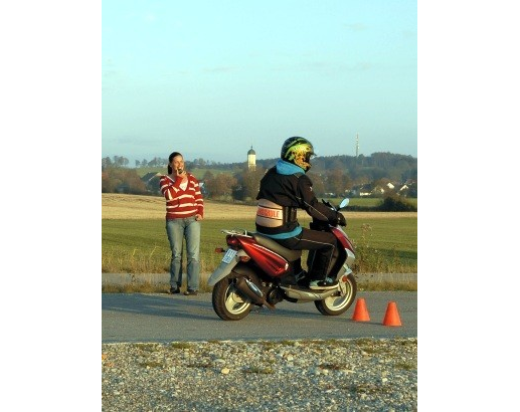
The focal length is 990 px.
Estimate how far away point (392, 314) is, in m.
12.00
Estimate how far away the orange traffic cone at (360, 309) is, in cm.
1232.0
